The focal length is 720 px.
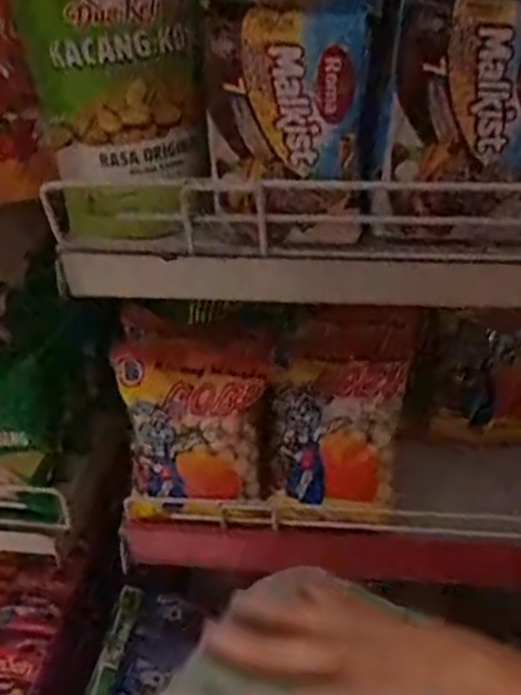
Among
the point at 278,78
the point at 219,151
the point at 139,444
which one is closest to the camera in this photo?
the point at 278,78

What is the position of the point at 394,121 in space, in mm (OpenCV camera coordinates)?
(62, -105, 340)

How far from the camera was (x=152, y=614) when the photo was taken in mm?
685

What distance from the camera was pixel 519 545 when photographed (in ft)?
1.69

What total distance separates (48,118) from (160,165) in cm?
6.2

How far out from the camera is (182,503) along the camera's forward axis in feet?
1.74

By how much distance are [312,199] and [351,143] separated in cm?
3.4

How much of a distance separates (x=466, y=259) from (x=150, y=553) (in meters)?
0.34

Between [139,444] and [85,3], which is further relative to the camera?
[139,444]

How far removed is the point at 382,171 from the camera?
1.162 feet

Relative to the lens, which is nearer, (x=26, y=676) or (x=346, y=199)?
(x=346, y=199)

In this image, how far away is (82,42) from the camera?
0.35 meters

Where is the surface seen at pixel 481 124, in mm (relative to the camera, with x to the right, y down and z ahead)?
(103, -103, 339)

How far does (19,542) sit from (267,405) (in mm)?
236

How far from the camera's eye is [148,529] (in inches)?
21.59

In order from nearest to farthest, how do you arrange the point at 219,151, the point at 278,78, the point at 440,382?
the point at 278,78 < the point at 219,151 < the point at 440,382

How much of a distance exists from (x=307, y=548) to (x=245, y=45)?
35.7 cm

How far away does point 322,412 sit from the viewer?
521mm

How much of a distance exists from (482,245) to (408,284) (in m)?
0.04

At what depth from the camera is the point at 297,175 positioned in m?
0.36

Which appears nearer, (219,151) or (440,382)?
(219,151)

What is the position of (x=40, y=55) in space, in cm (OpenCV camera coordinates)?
(-10.8, -14.2, 35.7)

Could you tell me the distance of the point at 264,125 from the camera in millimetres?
347
